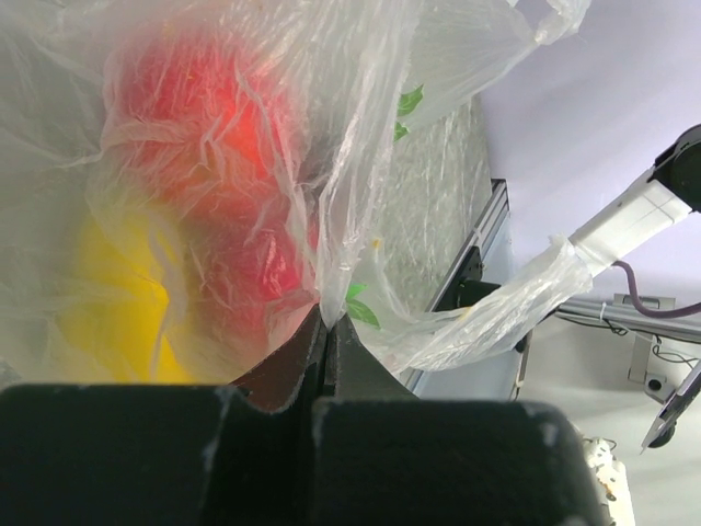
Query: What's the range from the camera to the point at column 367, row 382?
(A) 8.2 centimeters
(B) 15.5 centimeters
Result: A
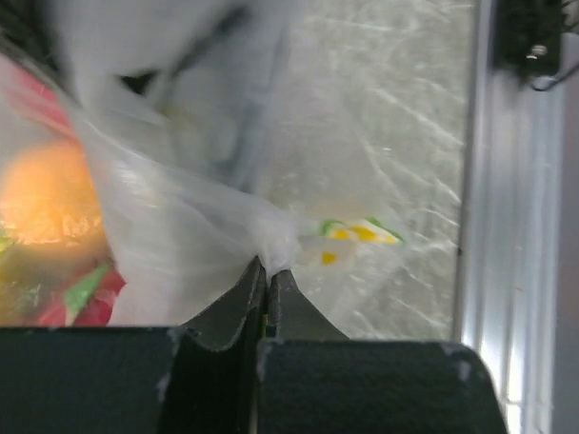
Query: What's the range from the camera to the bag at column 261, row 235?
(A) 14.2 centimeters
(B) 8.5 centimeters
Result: A
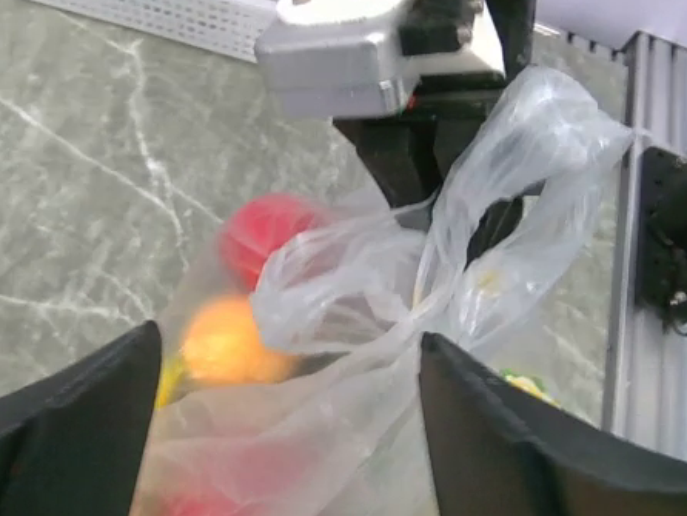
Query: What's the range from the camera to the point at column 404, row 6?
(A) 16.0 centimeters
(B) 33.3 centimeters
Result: A
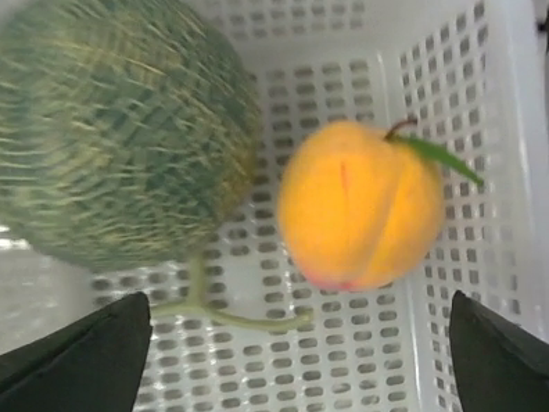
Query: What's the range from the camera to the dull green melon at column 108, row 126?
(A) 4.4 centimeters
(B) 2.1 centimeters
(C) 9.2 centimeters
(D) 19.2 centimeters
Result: D
